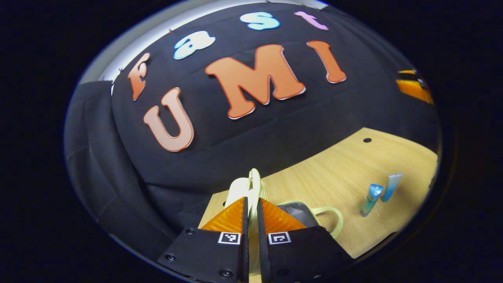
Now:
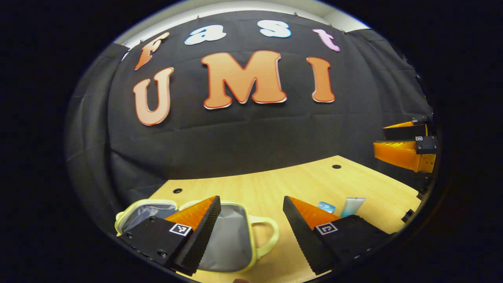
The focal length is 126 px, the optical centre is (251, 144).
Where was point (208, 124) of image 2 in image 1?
[239, 132]
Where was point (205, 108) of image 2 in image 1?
[231, 119]
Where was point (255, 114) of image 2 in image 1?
[281, 111]
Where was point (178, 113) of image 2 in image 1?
[204, 131]
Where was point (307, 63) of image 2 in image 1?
[310, 48]
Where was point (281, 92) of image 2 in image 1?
[299, 83]
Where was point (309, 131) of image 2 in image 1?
[334, 113]
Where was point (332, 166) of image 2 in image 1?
[363, 140]
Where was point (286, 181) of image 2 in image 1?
[326, 166]
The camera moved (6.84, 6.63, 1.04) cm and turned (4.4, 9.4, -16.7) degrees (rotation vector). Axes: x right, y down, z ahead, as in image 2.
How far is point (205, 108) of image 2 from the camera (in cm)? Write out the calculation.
Same point in image 1: (231, 119)
Lens distortion: too large to triangulate
Depth ≈ 54.5 cm
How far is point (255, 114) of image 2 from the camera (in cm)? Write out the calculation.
Same point in image 1: (281, 111)
Lens distortion: too large to triangulate
Depth ≈ 58.8 cm
